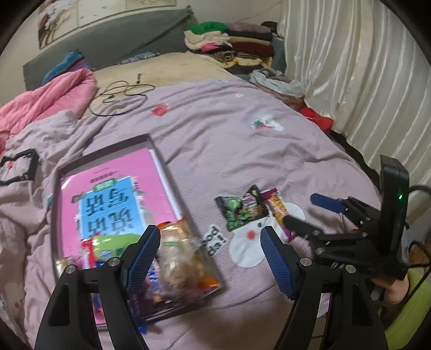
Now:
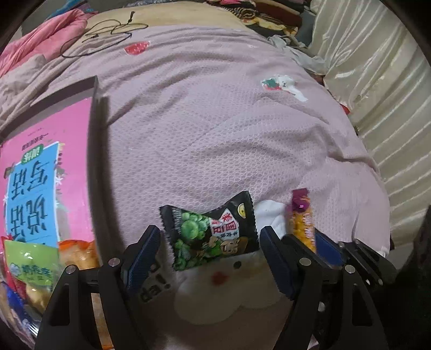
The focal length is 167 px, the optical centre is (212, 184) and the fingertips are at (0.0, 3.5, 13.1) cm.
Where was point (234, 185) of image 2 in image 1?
[248, 184]
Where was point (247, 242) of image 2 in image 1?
[262, 209]
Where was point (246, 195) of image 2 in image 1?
[254, 187]
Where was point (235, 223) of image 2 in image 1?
[253, 197]
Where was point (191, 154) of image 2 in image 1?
[222, 174]
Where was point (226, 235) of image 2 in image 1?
[250, 204]
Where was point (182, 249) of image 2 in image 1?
[230, 216]
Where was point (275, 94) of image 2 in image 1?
[261, 131]
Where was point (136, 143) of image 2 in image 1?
[189, 173]
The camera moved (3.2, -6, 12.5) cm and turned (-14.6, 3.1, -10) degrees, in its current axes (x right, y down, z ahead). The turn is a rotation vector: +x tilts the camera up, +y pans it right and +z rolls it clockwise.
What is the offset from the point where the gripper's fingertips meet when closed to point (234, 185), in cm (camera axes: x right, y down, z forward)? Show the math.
Match in image 1: (248, 184)
Lens distortion: small
Without the rotation = (248, 184) rotated by (14.6, -3.1, 10) degrees = (243, 147)
Disparity in y = 147 - 185 = -38 px
Pixels from centre = 147 - 184 = -37 px
Depth = (focal length * move down - pixels from centre * move ahead) / disparity = (167 * (-6) - (-37) * 12.5) / (-38) = (-1002 - (-462.5)) / (-38) = -539.5 / (-38) = 14.2 cm
Right of the camera = (x - centre x) * depth / focal length = (234 - 212) * 14.2 / 167 = 1.9 cm
Down from the camera = (y - centre y) * depth / focal length = (185 - 184) * 14.2 / 167 = 0.1 cm
From the fingertips = (right, down, depth) - fingertips = (1.9, 0.1, 14.2) - (0.0, 3.5, 13.1) = (1.9, -3.4, 1.1) cm
Would the fingertips close on that exact spot? no
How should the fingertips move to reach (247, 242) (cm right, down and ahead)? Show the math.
Match in image 1: (262, 209)
Lens distortion: small
Without the rotation = (262, 209) rotated by (14.6, -3.1, 10) degrees = (251, 174)
Disparity in y = 174 - 242 = -68 px
Pixels from centre = 174 - 184 = -10 px
Depth = (focal length * move down - pixels from centre * move ahead) / disparity = (167 * (-6) - (-10) * 12.5) / (-68) = (-1002 - (-125)) / (-68) = -877 / (-68) = 12.9 cm
Right of the camera ≈ 2.9 cm
Down from the camera ≈ 4.7 cm
From the fingertips = (right, down, depth) - fingertips = (2.9, 4.7, 12.9) - (0.0, 3.5, 13.1) = (2.9, 1.2, -0.2) cm
Would the fingertips close on that exact spot? maybe
